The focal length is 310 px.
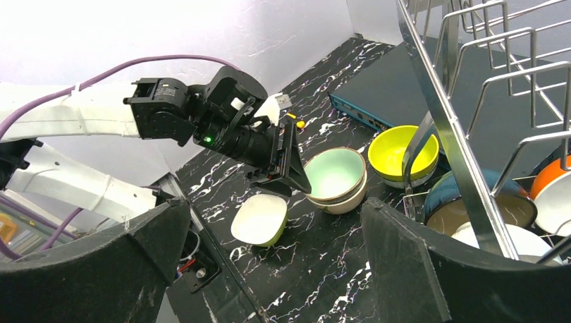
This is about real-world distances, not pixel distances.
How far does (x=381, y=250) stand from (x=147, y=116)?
34.8 cm

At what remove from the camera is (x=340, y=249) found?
0.515 metres

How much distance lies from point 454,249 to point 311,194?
0.475 metres

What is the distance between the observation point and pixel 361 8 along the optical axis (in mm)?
926

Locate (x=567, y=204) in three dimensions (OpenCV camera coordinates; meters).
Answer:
(0.336, 0.051, 0.356)

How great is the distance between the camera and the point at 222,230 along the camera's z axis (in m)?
0.645

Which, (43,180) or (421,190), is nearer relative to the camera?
(43,180)

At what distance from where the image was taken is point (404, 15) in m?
0.214

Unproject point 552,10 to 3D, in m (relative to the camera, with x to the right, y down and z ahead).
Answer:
(0.493, -0.278, 0.558)

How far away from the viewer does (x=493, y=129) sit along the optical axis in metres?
0.510

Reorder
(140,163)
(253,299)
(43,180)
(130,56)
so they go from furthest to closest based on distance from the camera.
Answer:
(140,163) > (130,56) > (253,299) > (43,180)

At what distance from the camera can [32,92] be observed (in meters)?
0.379

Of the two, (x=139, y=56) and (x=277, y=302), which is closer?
(x=277, y=302)

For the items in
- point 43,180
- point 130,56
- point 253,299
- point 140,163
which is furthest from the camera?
point 140,163

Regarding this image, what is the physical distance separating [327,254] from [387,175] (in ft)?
0.544

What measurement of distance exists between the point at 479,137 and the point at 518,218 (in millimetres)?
197

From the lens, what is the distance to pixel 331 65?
3.044ft

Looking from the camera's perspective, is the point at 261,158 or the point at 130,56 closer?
the point at 261,158

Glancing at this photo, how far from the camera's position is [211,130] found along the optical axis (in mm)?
421

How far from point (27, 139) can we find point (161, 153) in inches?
15.46

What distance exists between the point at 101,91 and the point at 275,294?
395 millimetres

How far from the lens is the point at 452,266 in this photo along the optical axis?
6.7 cm

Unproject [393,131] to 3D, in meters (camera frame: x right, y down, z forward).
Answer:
(0.194, -0.054, 0.548)
